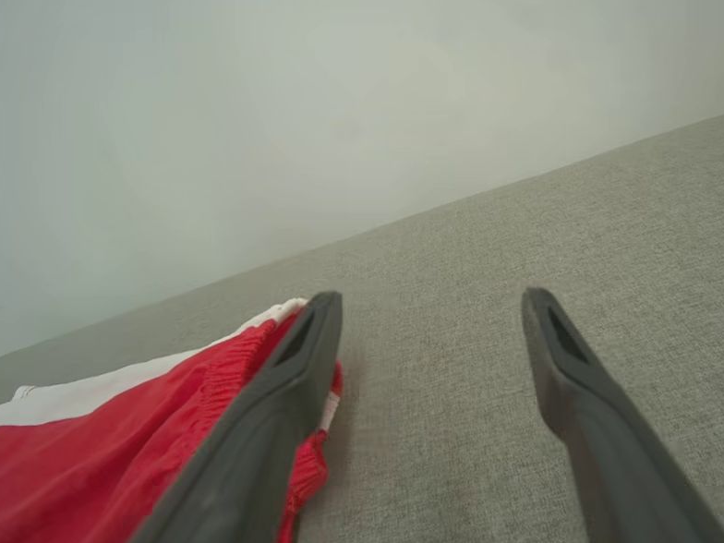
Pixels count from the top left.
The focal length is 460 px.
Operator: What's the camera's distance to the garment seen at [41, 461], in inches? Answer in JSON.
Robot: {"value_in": 10.3}
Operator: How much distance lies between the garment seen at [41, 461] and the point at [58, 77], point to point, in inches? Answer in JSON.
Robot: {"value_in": 17.9}
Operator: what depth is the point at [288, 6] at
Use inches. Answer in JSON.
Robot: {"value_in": 19.2}
